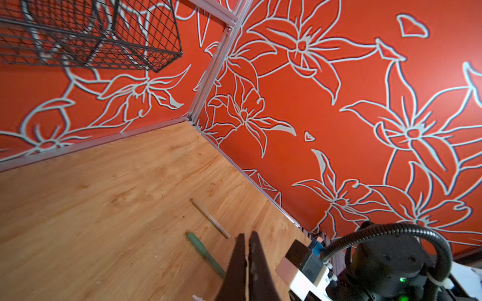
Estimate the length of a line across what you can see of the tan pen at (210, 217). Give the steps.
True span ≈ 14.4 cm
Edges: (191, 198), (229, 237)
Apparent span = √((229 − 191)² + (237 − 198)²) = 54 px
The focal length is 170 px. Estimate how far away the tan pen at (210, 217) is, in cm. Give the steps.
Depth = focal length × true span ÷ apparent span = 170 × 14.4 ÷ 54 = 45.3 cm
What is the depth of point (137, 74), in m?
0.441
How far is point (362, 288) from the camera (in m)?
0.223
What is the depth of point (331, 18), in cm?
48.5
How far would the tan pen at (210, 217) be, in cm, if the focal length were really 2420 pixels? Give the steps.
Depth = focal length × true span ÷ apparent span = 2420 × 14.4 ÷ 54 = 645.3 cm
